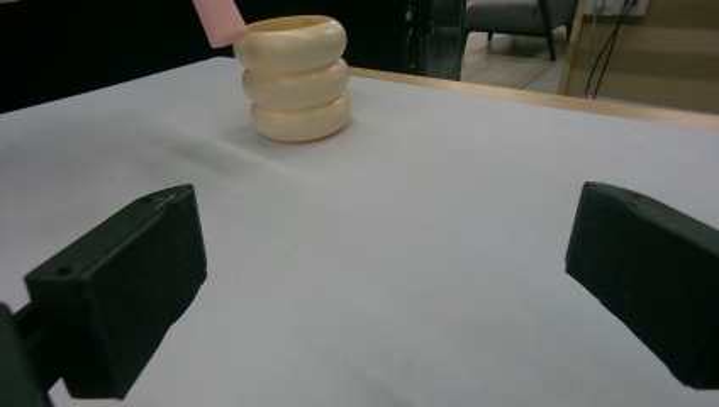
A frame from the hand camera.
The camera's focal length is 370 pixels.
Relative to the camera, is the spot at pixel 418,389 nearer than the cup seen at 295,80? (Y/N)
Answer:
Y.
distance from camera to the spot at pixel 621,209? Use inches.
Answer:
3.0 in.
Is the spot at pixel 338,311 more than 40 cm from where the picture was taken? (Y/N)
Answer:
N.
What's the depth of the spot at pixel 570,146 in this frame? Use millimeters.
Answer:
311 mm.
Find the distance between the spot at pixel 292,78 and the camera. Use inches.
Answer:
12.5 in.
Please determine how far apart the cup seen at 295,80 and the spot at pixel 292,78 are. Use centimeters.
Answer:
0.3 cm.
